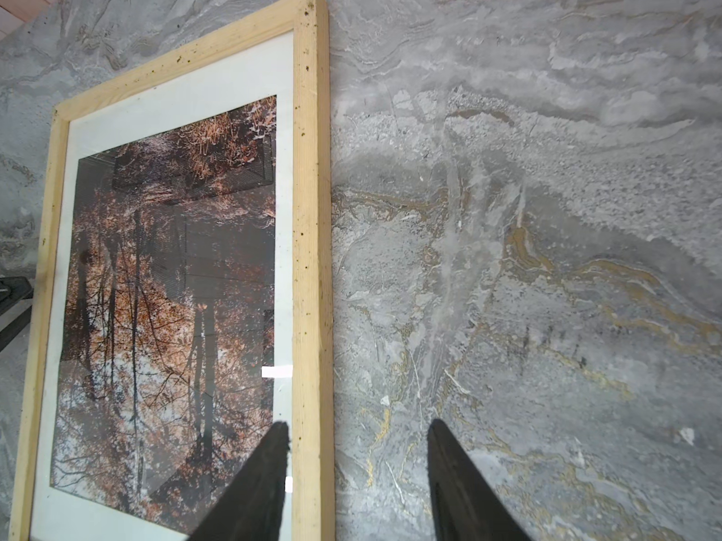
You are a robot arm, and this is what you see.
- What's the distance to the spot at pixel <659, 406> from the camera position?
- Approx. 14.6 cm
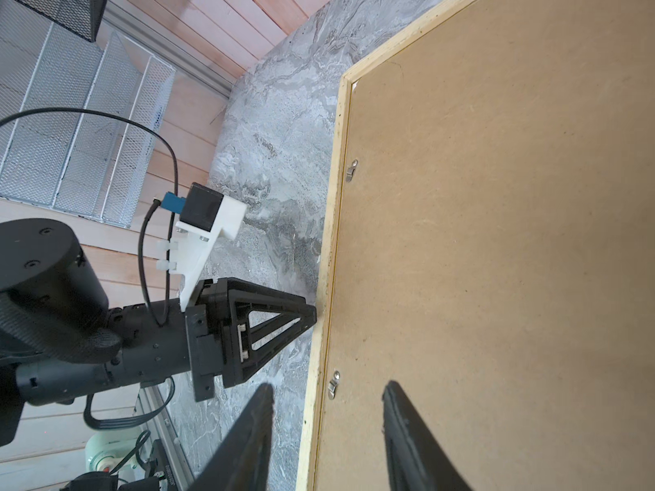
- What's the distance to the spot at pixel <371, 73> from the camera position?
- Approx. 30.2 cm
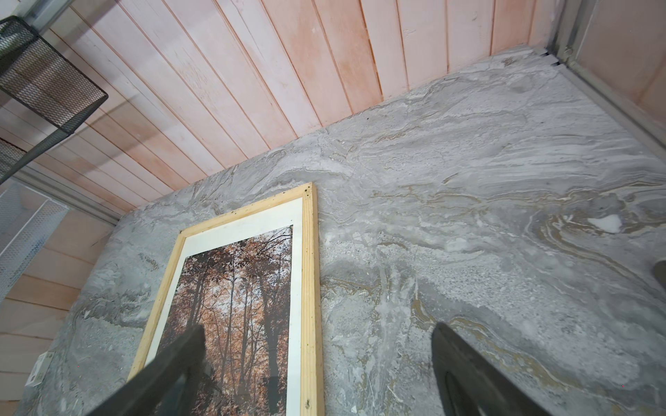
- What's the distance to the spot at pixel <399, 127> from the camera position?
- Approx. 41.4 cm
